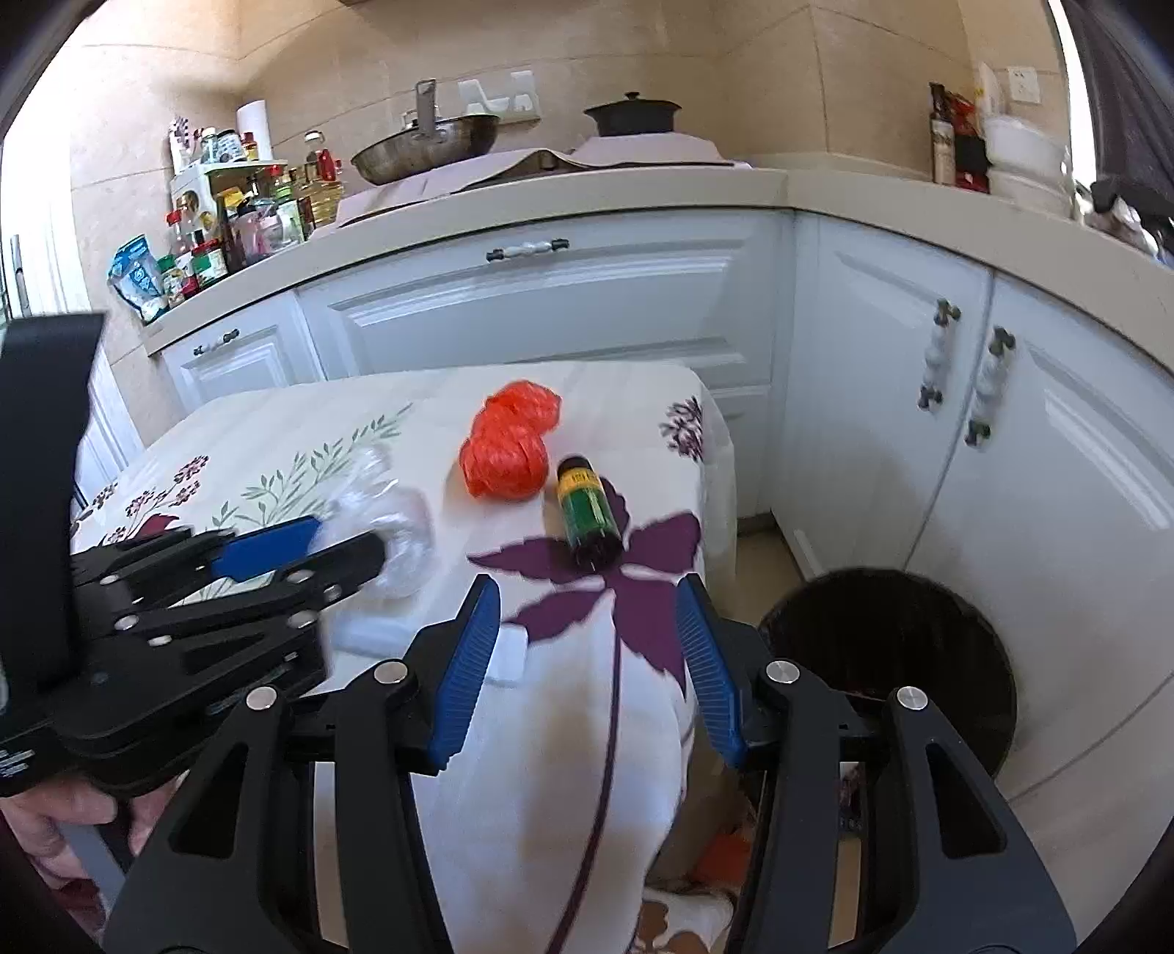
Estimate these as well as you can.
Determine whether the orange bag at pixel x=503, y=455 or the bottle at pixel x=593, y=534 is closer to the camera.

the bottle

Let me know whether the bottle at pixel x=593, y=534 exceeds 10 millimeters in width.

yep

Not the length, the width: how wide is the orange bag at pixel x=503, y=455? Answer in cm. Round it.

about 4 centimeters

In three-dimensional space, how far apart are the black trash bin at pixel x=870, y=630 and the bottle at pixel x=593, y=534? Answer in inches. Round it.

about 15 inches

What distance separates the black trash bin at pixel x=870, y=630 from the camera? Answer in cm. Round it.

about 39 centimeters

